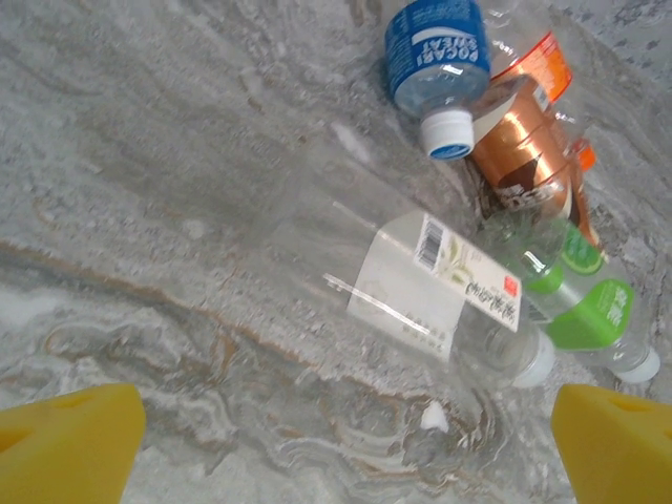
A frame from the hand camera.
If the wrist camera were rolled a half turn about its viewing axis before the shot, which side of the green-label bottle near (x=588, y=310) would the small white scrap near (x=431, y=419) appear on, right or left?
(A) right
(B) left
(A)
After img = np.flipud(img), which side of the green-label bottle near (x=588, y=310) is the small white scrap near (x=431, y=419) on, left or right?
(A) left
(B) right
(A)
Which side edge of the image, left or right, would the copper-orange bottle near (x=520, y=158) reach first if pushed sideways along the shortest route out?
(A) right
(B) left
(A)
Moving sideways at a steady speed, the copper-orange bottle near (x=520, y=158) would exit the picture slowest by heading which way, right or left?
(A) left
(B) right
(A)
